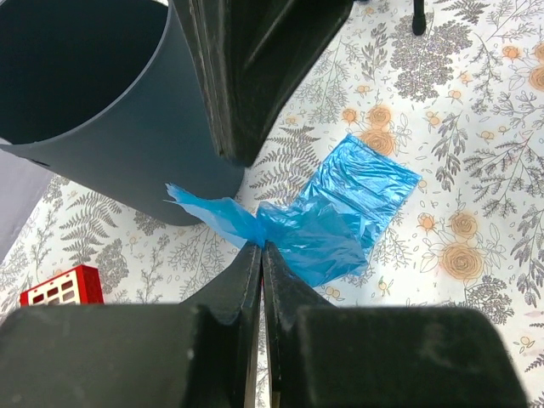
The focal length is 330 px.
How far in front of the end effector tip, along its axis, is the small blue trash bag at (354, 182)? No need to be exact. Don't use digits. Twenty-one centimetres.
how far left-right is the small blue trash bag at (354, 182) relative to the hand
No need to be exact. Don't use digits. Right: eleven centimetres.
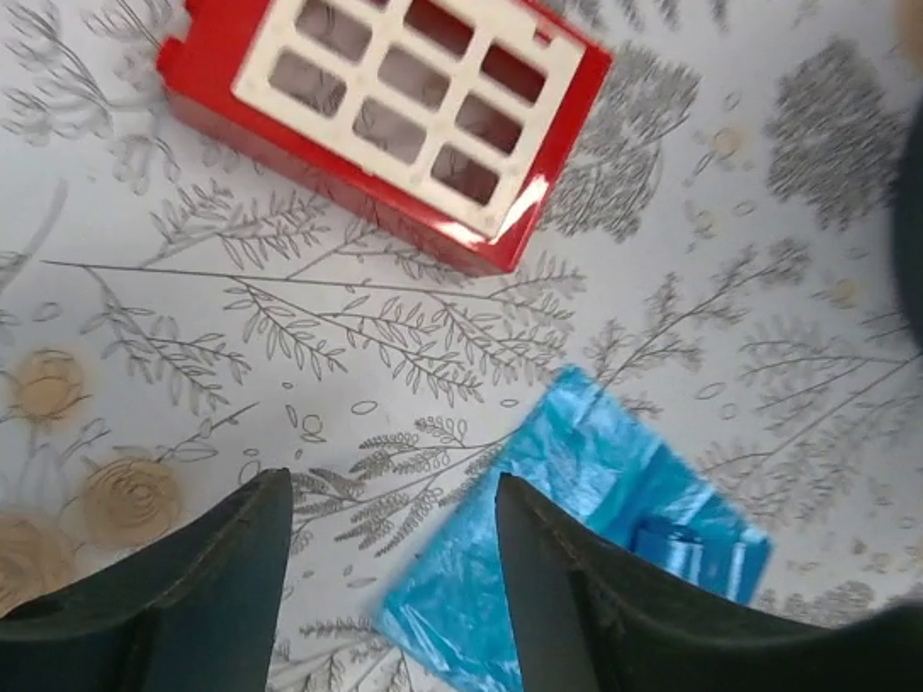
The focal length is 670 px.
How far in front of the end effector tip, along its axis, is the small blue trash bag at (607, 470)? No need to be exact. Don't use digits. Five centimetres.
how far left-right is the small blue trash bag at (607, 470) relative to the hand
No need to be exact. Don't use digits. Right: seven centimetres.
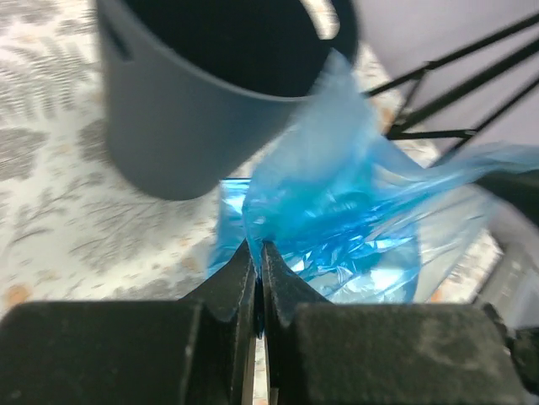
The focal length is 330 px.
How far in front of the end effector tip, along its axis, is the small blue trash bag at (345, 206)? No need to be exact. Don't use digits. One centimetre.
how far left-right is the small blue trash bag at (345, 206) relative to the hand
No need to be exact. Don't use digits. Right: four centimetres.
